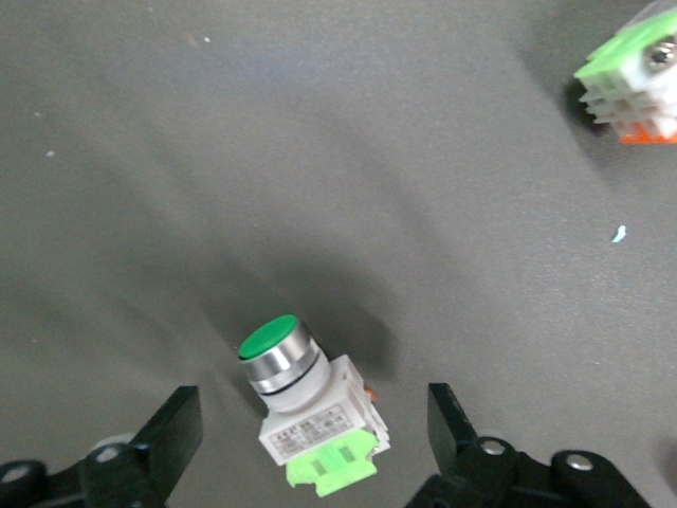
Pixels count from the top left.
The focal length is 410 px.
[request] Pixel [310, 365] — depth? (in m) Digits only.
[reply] 0.144
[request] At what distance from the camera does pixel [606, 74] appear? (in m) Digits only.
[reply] 0.119
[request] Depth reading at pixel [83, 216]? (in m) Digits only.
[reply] 0.152
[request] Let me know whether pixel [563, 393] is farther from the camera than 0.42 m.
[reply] Nope.
